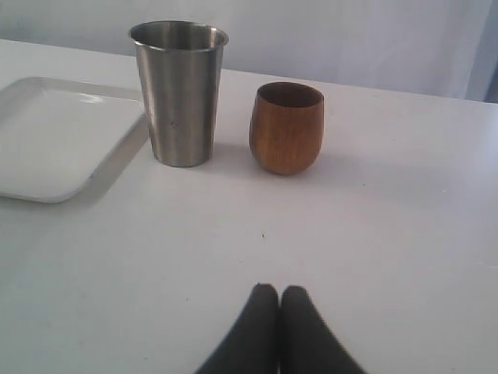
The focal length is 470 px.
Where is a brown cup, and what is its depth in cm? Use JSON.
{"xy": [287, 124], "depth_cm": 44.7}
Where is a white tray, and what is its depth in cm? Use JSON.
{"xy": [44, 132], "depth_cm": 52.5}
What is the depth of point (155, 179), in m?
0.470
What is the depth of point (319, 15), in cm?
70.8
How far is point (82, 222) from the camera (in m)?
0.404
